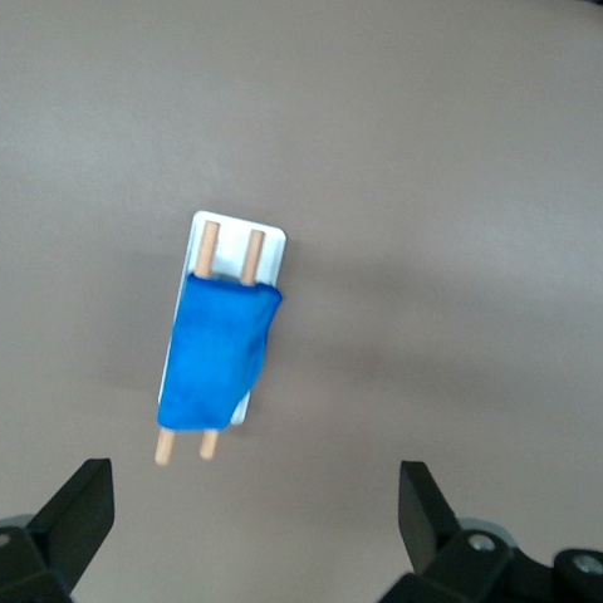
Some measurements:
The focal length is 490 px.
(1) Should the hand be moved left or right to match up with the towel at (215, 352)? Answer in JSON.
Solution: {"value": "left"}
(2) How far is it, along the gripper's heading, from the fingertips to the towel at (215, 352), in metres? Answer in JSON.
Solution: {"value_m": 0.299}
